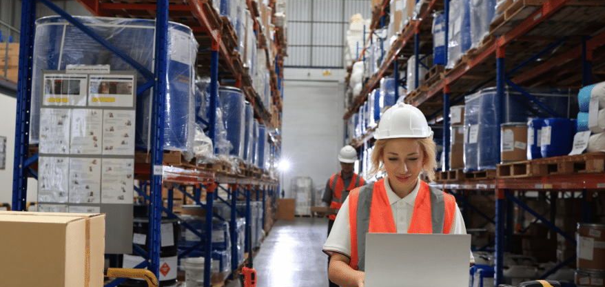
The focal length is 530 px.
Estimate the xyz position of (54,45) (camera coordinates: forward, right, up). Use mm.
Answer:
(3623, -1725, 679)

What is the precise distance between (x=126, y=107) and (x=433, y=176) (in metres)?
2.06

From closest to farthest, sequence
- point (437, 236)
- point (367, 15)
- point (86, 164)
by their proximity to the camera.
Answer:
point (437, 236)
point (86, 164)
point (367, 15)

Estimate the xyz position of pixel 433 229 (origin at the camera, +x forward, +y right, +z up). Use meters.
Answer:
(2.52, 0.62, -0.41)

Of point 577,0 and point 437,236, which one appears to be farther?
point 577,0

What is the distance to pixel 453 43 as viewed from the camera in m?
6.77

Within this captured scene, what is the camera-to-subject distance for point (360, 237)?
2.54 metres

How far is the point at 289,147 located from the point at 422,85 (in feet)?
50.4

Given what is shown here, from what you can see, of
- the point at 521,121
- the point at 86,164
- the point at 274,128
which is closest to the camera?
the point at 86,164

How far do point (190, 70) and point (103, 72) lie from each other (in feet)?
2.28

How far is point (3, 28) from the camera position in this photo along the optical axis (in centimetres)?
1998

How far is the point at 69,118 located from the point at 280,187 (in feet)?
66.4

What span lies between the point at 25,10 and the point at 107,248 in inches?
70.8

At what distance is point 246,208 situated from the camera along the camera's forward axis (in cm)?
956

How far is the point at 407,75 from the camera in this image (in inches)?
379

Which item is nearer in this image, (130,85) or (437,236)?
(437,236)

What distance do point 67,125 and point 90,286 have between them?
189 centimetres

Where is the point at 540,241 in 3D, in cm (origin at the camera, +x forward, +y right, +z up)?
(717, 319, -132)

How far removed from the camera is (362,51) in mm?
17865

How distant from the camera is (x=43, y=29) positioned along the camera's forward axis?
3641 millimetres

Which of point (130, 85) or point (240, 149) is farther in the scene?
point (240, 149)

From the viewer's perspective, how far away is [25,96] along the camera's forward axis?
3.63 meters

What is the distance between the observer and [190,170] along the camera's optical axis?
4.58 meters
